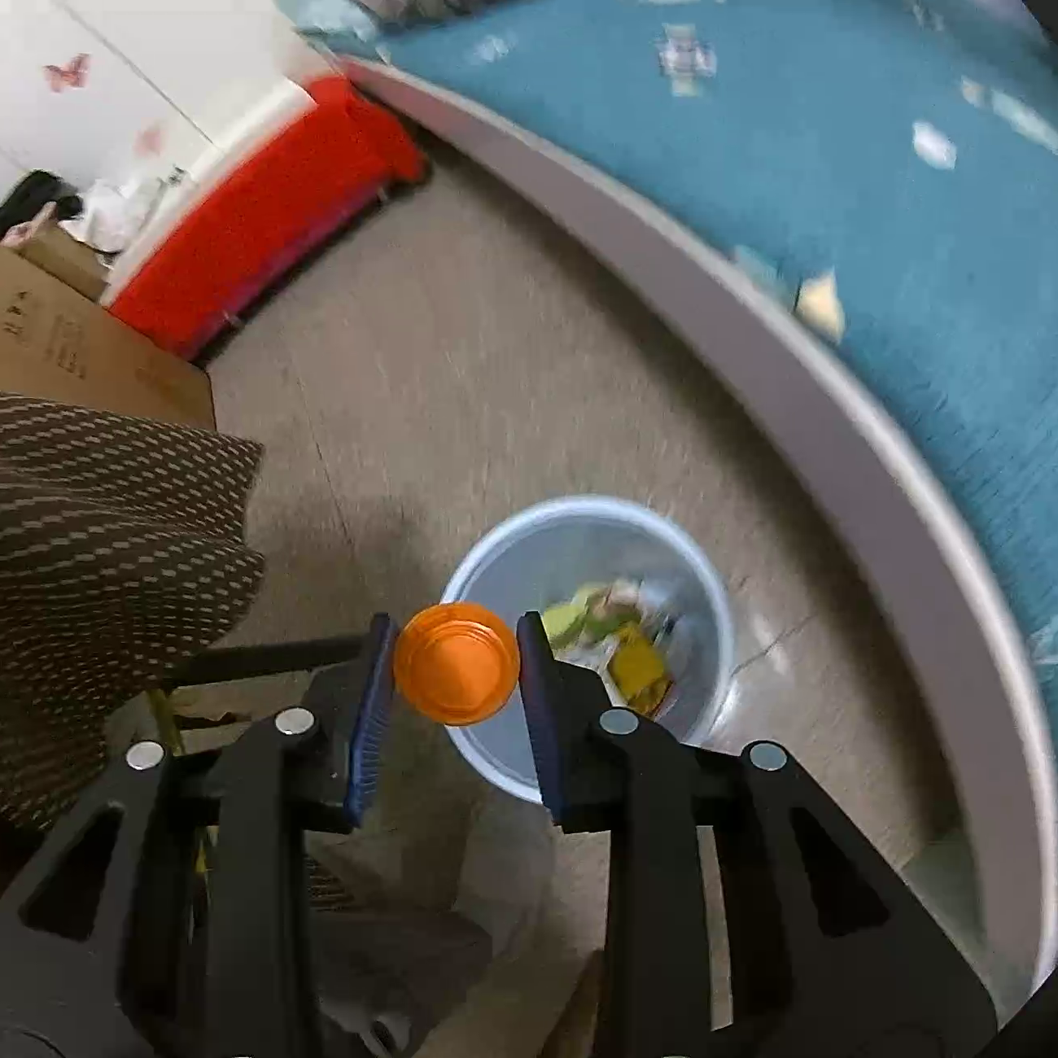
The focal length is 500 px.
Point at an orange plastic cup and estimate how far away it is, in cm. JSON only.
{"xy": [455, 655], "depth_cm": 11.1}
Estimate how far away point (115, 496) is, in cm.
27.4
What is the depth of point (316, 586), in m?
0.83
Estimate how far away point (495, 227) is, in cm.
90.7
